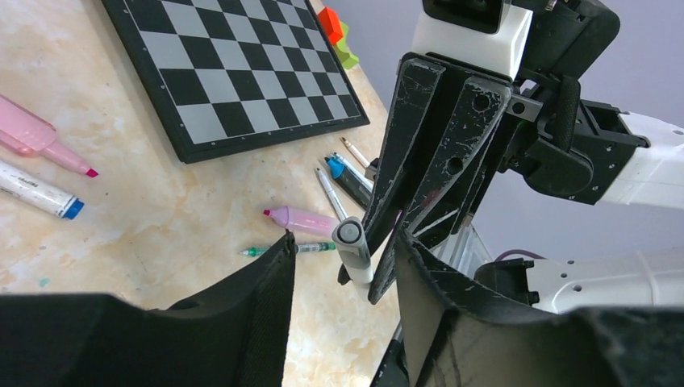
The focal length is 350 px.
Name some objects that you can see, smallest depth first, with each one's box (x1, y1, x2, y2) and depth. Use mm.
pink highlighter: [0, 95, 98, 177]; 214 mm
black white chessboard: [102, 0, 369, 163]; 340 mm
pink highlighter: [263, 206, 340, 239]; 355 mm
white pen: [315, 168, 348, 221]; 426 mm
orange block: [318, 7, 344, 45]; 558 mm
green block: [334, 21, 359, 70]; 565 mm

